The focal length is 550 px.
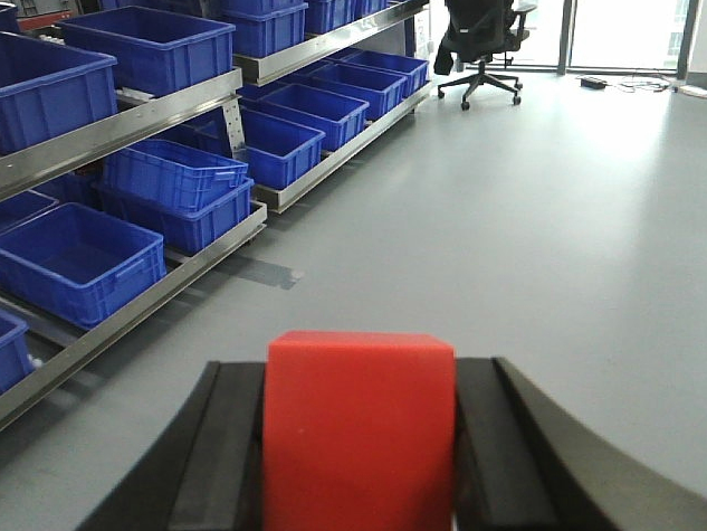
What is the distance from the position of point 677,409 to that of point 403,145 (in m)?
2.106

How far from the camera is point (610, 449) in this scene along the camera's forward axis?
8.2 cm

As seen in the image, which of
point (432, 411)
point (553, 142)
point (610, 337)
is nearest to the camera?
point (432, 411)

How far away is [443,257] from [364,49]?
1.895 metres

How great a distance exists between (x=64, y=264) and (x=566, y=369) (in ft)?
5.109

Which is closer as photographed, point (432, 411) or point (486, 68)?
point (432, 411)

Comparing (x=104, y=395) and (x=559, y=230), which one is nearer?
(x=104, y=395)

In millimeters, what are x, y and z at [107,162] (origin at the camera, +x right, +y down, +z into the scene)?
(-832, -349, 1874)

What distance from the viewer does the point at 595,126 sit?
2999 millimetres

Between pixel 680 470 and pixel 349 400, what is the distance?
1.416 meters

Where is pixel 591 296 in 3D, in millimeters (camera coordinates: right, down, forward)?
(761, 99, 1785)

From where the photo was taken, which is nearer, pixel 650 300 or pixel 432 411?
pixel 432 411

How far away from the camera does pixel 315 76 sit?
10.005 feet

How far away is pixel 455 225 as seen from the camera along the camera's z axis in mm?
2282

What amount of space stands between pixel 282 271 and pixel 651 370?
1.271 metres

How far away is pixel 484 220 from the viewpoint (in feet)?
7.506

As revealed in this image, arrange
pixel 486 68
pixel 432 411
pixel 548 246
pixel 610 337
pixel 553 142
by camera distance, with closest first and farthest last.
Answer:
pixel 432 411 → pixel 610 337 → pixel 548 246 → pixel 553 142 → pixel 486 68

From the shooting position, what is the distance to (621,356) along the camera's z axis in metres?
1.553

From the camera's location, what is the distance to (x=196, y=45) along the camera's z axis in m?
1.745

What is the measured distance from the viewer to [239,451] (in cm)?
8.7

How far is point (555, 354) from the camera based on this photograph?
158.5 centimetres

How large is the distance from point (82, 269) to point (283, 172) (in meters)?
0.839

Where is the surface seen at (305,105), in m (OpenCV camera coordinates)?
(-0.248, -0.825, 2.827)
